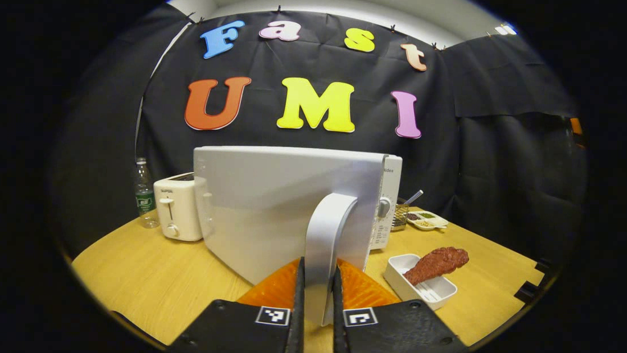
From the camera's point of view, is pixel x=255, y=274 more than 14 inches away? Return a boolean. False
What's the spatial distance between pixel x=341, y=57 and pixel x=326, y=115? 15.8 inches
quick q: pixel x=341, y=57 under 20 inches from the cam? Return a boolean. False
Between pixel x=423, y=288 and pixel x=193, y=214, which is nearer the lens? Pixel x=423, y=288
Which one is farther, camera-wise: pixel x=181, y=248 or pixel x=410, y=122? Pixel x=410, y=122
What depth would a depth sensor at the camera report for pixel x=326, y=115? 30.3 inches
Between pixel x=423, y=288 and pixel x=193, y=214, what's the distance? 18.9 inches
